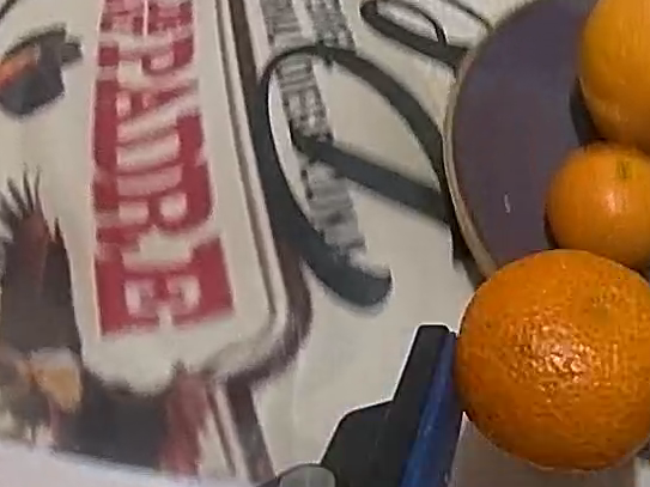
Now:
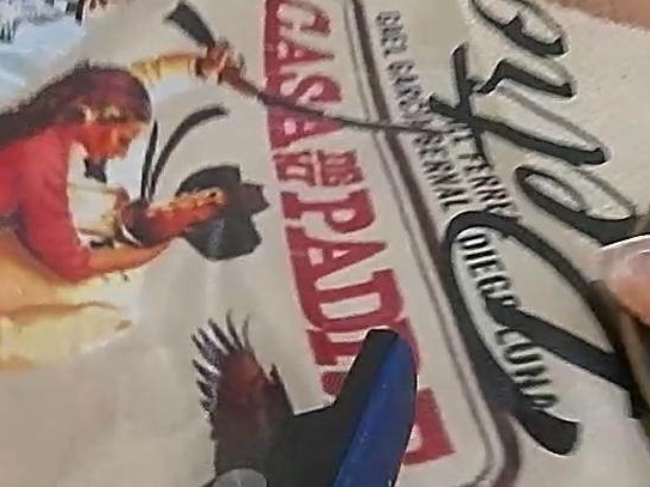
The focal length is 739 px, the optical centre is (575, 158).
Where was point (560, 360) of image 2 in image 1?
[372, 197]
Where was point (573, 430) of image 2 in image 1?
[386, 283]
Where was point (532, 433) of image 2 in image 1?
[329, 284]
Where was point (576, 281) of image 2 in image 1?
[409, 111]
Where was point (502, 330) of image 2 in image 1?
[307, 166]
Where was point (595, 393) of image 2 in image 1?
[411, 234]
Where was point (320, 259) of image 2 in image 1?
[127, 107]
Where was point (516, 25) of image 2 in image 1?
out of view
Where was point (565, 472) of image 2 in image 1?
[366, 330]
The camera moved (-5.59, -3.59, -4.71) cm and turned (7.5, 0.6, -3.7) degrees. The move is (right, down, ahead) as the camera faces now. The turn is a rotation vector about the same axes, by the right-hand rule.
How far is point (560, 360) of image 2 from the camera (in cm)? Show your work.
In image 1: (372, 197)
Lens distortion: small
Corrected for the turn = (372, 197) rotated by (-7.5, -0.6, 3.7) degrees = (355, 282)
Disparity in x = 355 - 560 = -205 px
Pixels from centre = 355 - 575 = -220 px
Depth = (focal length × move right - pixels from centre × move ahead) / disparity = (739 × (-5.59) - (-220) × (-4.71)) / (-205) = (-4131.01 - 1036.2) / (-205) = -5167.21 / (-205) = 25.2 cm
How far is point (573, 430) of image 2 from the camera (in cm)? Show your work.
In image 1: (386, 283)
Lens distortion: too large to triangulate
Estimated depth ≈ 23.2 cm
